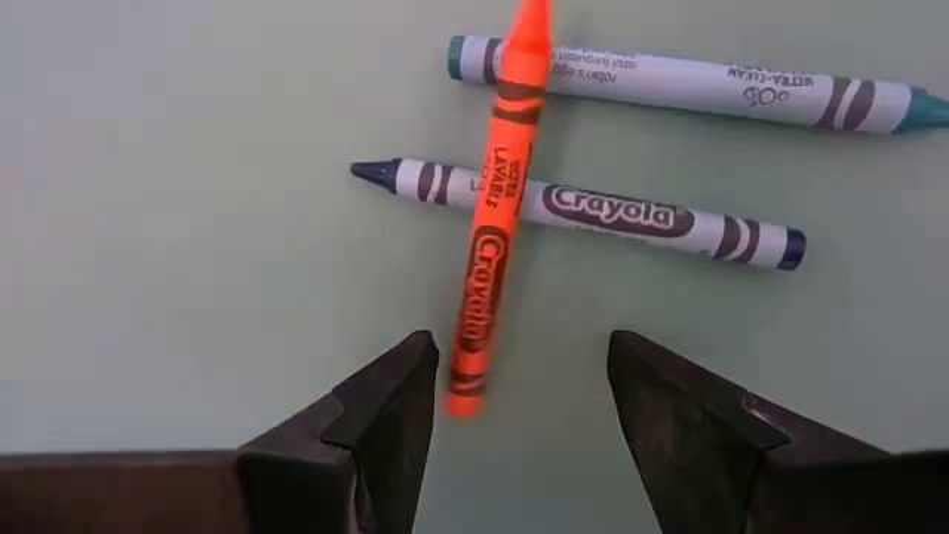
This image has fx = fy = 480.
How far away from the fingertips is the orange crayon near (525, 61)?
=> roughly 61 mm
